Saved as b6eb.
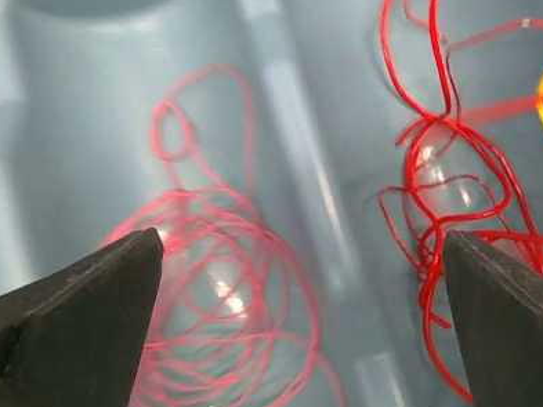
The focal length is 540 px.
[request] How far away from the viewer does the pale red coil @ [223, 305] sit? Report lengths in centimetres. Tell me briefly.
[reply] Roughly 26.7 cm from the viewpoint.
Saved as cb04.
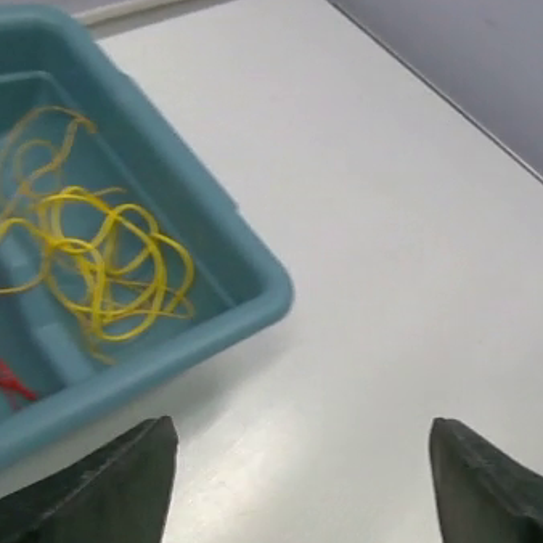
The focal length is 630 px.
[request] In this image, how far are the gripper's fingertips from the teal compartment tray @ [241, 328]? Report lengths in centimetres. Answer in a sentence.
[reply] The teal compartment tray @ [241, 328] is 22.9 cm away.
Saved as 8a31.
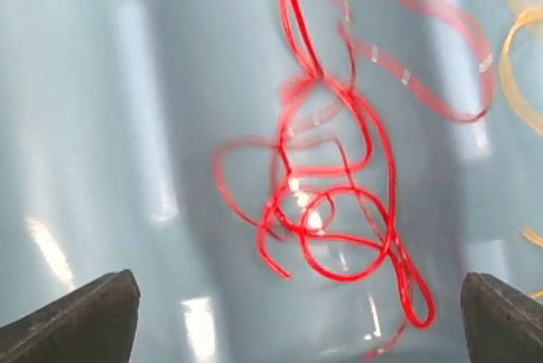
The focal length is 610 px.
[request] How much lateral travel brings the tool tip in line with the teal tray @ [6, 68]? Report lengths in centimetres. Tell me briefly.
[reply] Should be 15.4 cm left.
